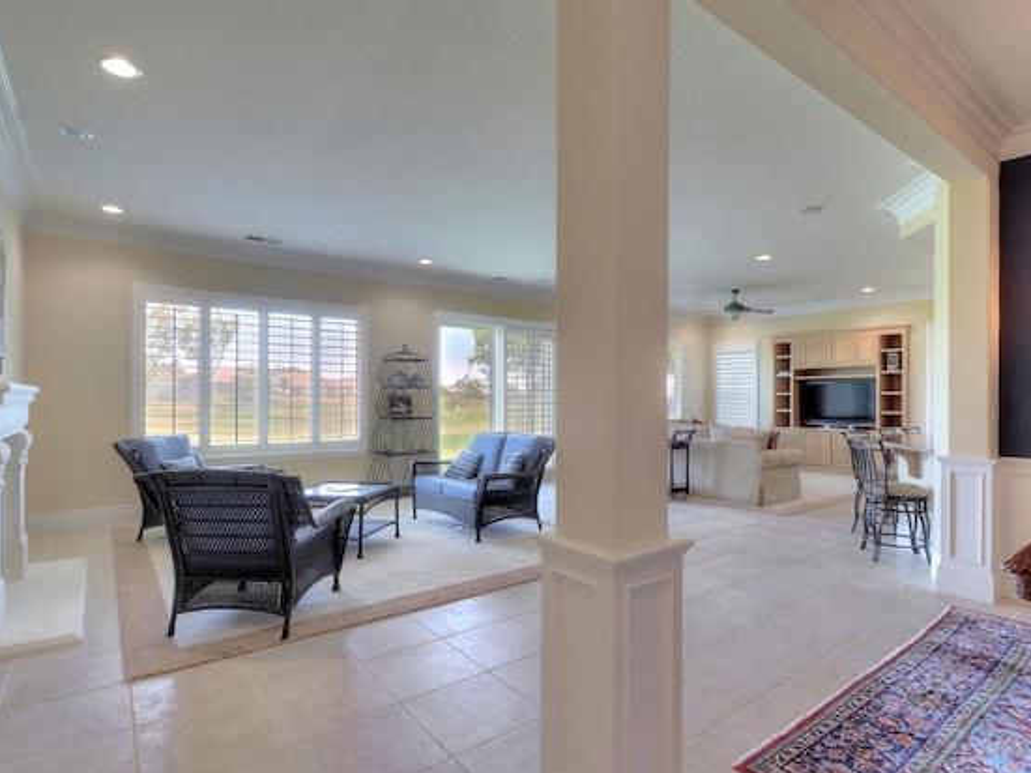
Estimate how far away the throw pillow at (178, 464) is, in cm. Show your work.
Opposite edges: (162, 466), (199, 462)
Actual size ~ 32.1 cm
Size in the image = sqrt((199 - 162)**2 + (466 - 462)**2) = 37 px
Focal length ~ 570 px
Depth = focal length * actual size / size in the image = 570 * 32.1 / 37 = 494.5 cm
